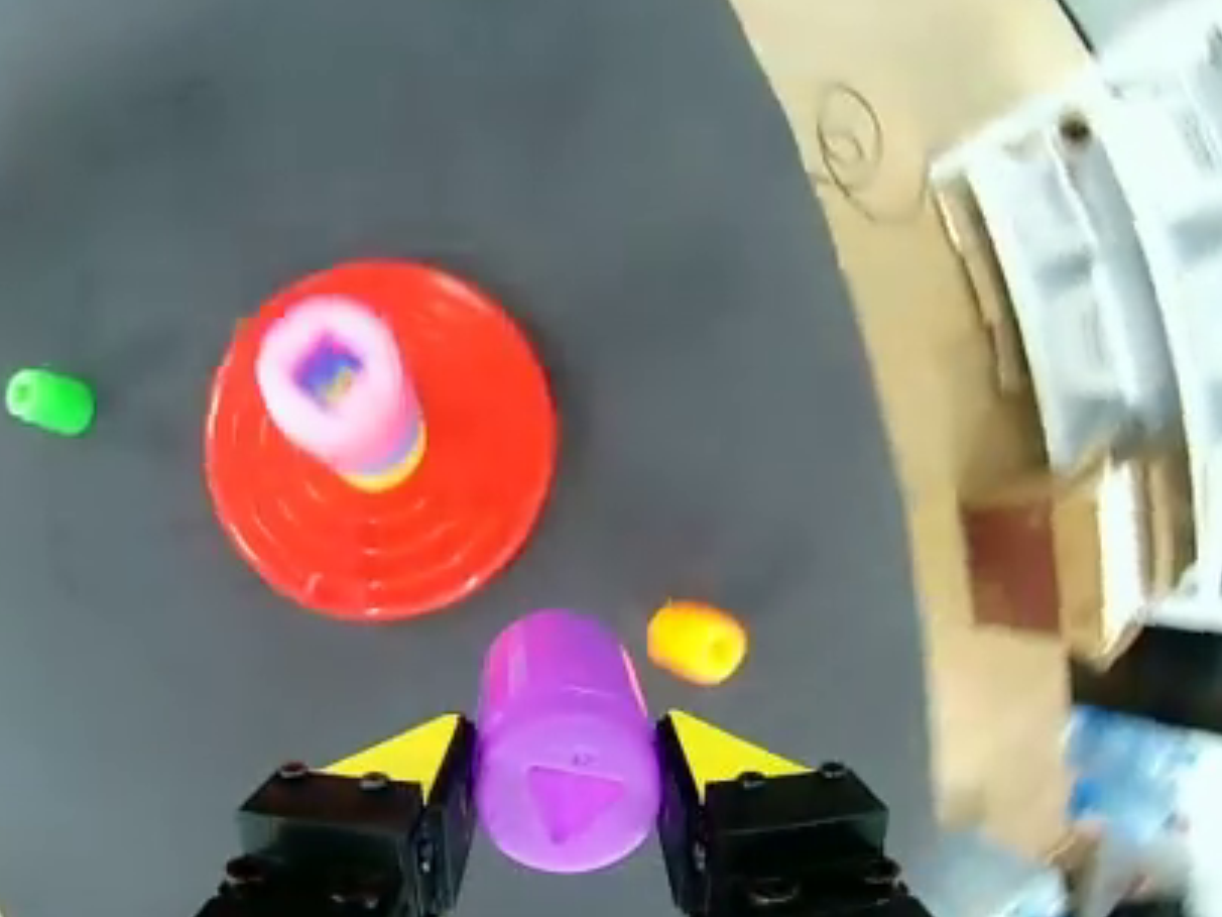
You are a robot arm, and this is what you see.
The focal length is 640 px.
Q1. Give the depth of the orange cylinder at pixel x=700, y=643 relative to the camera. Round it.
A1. around 29 centimetres

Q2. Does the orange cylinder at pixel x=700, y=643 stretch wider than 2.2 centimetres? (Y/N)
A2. Y

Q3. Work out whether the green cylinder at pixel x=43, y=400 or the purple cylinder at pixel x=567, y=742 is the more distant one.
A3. the green cylinder

